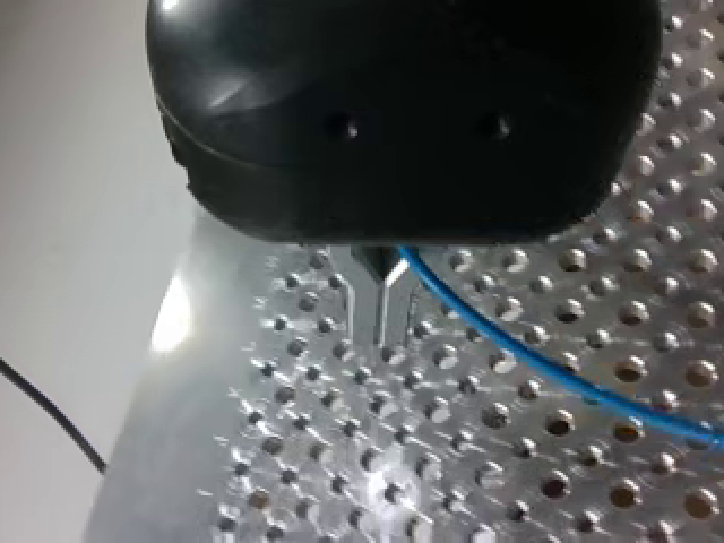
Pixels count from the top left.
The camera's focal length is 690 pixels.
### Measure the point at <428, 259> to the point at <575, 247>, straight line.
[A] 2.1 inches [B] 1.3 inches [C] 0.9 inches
[A]

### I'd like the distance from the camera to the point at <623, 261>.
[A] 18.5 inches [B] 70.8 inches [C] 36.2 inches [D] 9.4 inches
[D]

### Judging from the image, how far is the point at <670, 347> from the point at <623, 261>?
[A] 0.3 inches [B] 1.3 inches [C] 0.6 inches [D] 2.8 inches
[B]

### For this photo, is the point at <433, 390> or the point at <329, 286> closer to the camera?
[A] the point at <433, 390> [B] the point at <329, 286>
[A]

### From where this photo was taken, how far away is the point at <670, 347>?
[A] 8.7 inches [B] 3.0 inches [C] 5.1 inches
[A]

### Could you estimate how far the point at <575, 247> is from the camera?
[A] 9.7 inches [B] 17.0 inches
[A]

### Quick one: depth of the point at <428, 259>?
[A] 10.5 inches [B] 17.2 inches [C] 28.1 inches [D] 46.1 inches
[A]

